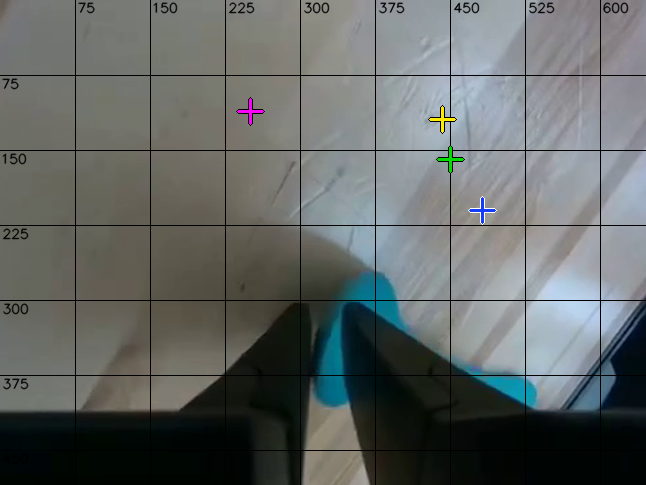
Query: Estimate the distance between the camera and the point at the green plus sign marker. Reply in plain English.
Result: The estimated depth of the point at the green plus sign marker from the camera is 0.122 m.
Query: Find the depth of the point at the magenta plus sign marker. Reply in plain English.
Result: The point at the magenta plus sign marker has a depth from the camera of 0.082 m.
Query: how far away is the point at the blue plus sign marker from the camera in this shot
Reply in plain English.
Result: Seen from the camera, the point at the blue plus sign marker lies at a depth of 0.140 m.
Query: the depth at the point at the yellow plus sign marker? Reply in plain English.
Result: The distance from the camera to the point at the yellow plus sign marker is 0.113 m.
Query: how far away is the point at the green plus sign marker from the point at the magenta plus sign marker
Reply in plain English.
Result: Straight-line distance, the point at the magenta plus sign marker to the point at the green plus sign marker: 0.062 m.
